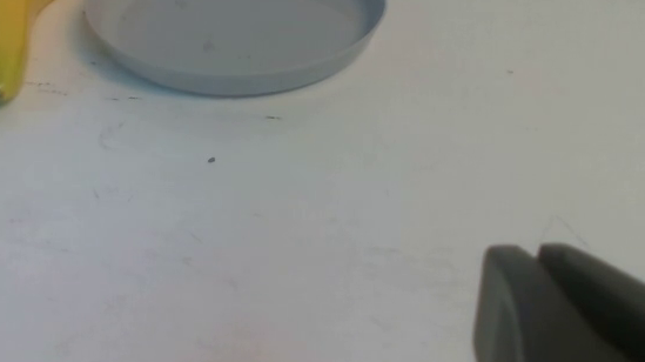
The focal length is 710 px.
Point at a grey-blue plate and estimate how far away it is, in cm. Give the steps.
Pixel: (215, 14)
Edges: (88, 23), (384, 7)
Apparent size = √((384 − 88)² + (23 − 7)²) = 296 px
Real size ≈ 18.5 cm
Distance = focal length × real size / apparent size = 710 × 18.5 / 296 = 44.4 cm
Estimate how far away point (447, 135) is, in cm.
38.0
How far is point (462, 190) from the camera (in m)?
0.346
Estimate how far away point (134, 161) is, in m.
0.361
